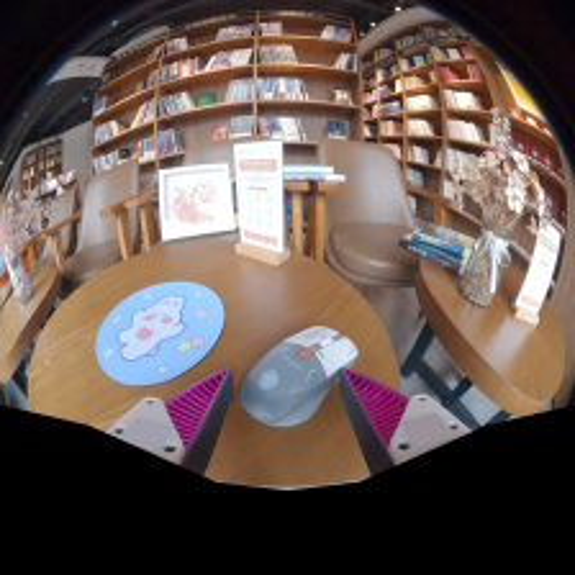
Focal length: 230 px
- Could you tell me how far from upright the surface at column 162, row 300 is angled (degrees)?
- 89 deg
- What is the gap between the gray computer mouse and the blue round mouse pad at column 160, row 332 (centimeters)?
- 6.7 cm
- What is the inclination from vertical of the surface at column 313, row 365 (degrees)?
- 77 deg
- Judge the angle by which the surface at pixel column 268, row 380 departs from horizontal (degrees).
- 23 deg
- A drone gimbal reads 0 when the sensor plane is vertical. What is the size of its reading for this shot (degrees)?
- 35 deg
